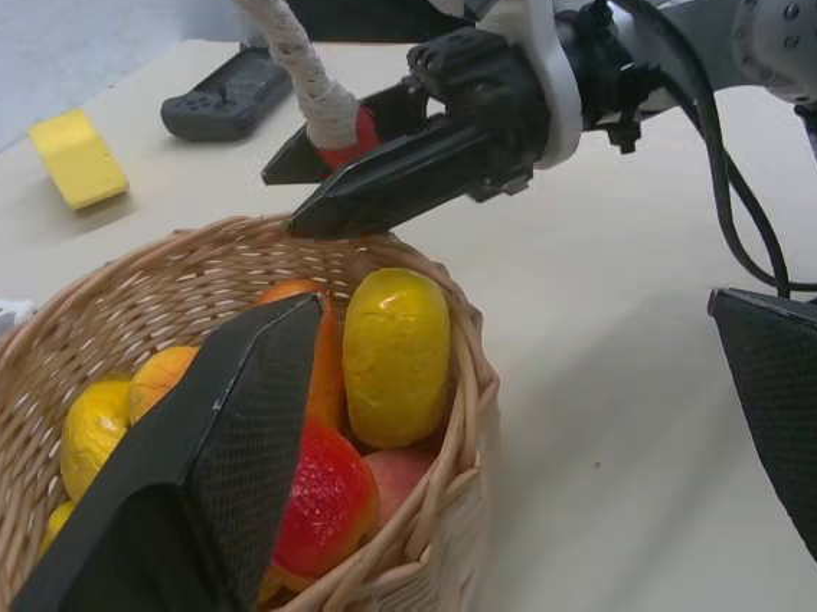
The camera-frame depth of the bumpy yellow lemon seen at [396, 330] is 21.2 cm.
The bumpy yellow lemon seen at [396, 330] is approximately 4.1 cm in width.
